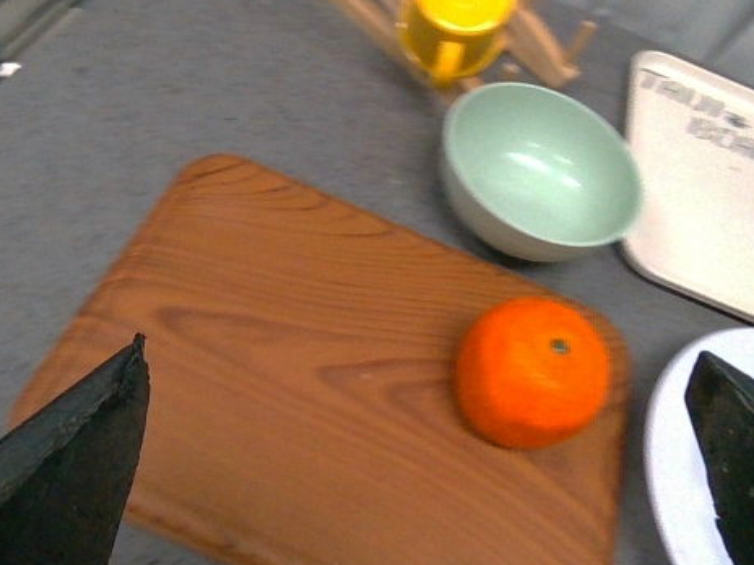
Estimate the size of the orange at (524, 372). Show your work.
Physical size ≈ 7.9 cm
Opposite edges: (454, 372), (613, 372)
Size in the image = 613 - 454 = 159 px
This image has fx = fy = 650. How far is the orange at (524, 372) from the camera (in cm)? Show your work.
Depth = focal length × physical size / size in the image = 650 × 7.9 / 159 = 32.3 cm
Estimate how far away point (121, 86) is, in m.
0.449
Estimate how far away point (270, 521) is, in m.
0.304
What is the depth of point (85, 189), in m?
0.392
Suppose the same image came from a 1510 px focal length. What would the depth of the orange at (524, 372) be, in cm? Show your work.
Depth = focal length × physical size / size in the image = 1510 × 7.9 / 159 = 75.0 cm
